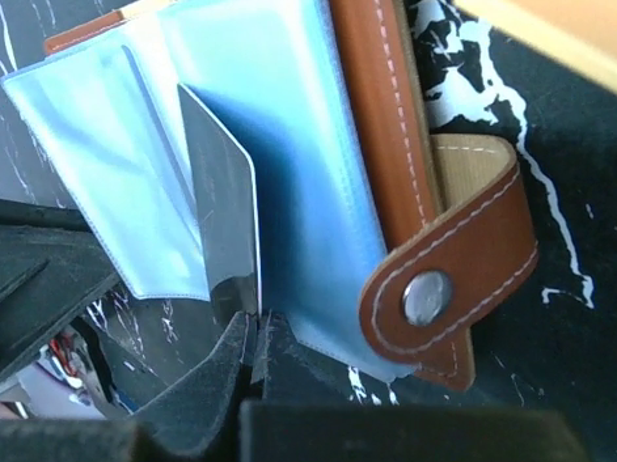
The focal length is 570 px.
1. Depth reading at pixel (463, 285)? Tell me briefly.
Pixel (463, 285) has a depth from the camera of 10.1 centimeters.
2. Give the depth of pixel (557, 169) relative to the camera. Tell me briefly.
The range from the camera to pixel (557, 169) is 10.4 centimeters.
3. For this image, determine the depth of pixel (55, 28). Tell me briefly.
The depth of pixel (55, 28) is 21.6 centimeters.
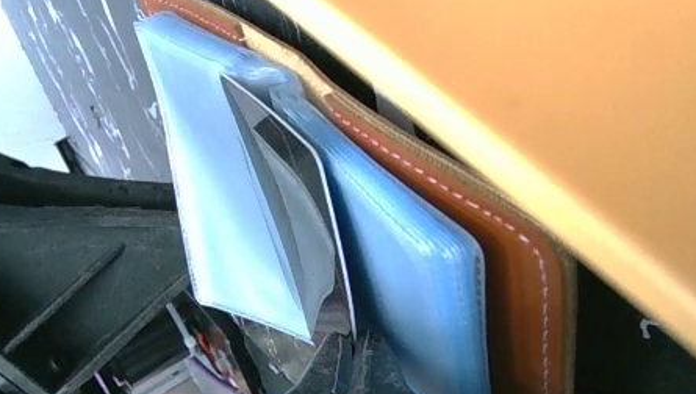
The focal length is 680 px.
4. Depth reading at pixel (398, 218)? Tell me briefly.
Pixel (398, 218) has a depth from the camera of 10.7 centimeters.
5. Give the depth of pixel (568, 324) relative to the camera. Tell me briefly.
The range from the camera to pixel (568, 324) is 9.6 centimeters.
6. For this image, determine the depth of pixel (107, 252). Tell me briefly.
The depth of pixel (107, 252) is 22.3 centimeters.
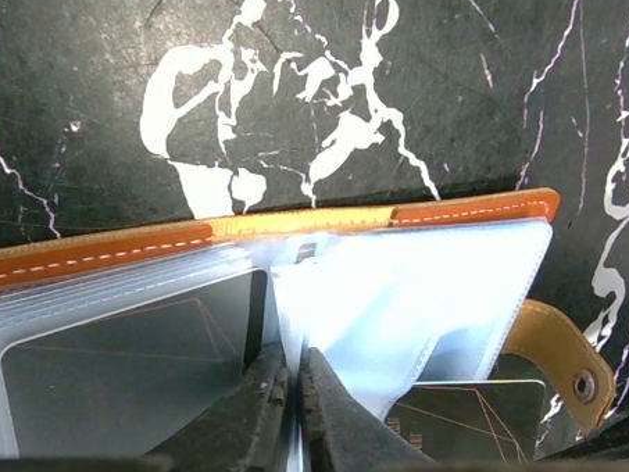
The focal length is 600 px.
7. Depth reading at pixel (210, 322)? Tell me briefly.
Pixel (210, 322) has a depth from the camera of 12.6 centimeters.
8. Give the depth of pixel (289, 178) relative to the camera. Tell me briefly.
The range from the camera to pixel (289, 178) is 12.8 centimeters.
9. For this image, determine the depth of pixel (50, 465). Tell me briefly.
The depth of pixel (50, 465) is 3.2 centimeters.
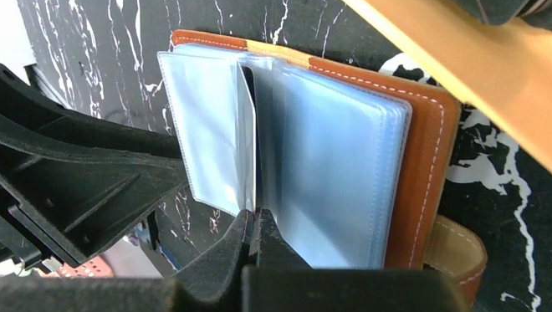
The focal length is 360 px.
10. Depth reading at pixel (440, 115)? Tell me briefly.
Pixel (440, 115) has a depth from the camera of 10.0 centimeters.
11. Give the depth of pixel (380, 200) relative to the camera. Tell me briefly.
The range from the camera to pixel (380, 200) is 11.7 centimeters.
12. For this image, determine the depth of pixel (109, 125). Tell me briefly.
The depth of pixel (109, 125) is 23.0 centimeters.
